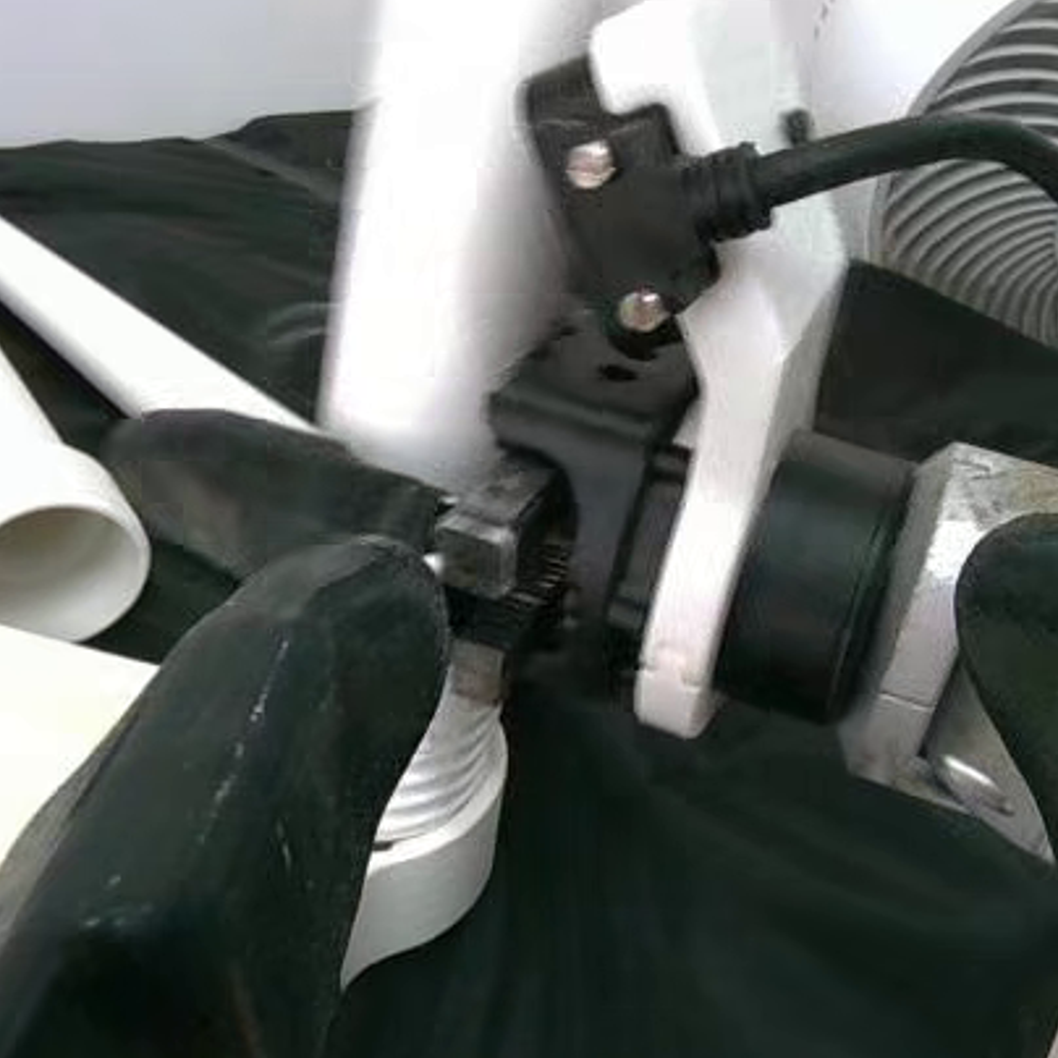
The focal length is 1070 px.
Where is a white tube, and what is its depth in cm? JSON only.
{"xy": [127, 357], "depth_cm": 39.1}
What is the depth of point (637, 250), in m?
0.136
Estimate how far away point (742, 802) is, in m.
0.297
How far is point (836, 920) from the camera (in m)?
0.269
